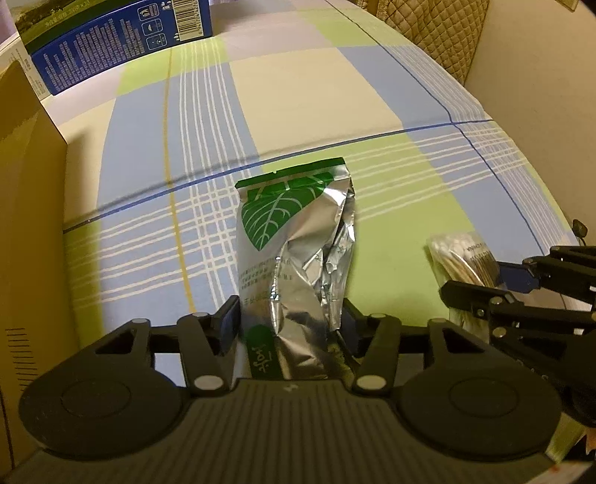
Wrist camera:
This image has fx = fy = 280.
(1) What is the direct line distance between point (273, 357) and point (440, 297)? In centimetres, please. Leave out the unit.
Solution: 12.4
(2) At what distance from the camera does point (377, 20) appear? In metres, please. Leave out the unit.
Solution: 0.377
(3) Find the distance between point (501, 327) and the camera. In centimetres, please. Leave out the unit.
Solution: 10.1
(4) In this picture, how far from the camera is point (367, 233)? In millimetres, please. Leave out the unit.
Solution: 193
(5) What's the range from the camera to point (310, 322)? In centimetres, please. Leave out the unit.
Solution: 12.3
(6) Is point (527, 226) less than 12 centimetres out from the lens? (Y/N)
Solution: N
